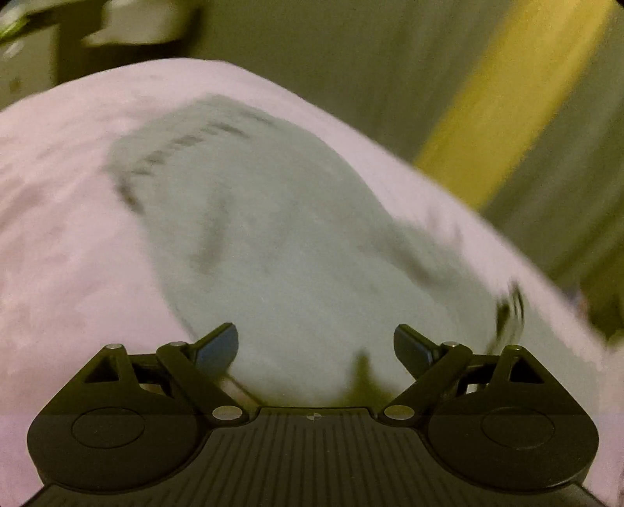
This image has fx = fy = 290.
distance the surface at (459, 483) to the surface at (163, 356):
9.1 cm
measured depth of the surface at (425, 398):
6.7 cm
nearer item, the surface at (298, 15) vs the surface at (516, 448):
the surface at (516, 448)
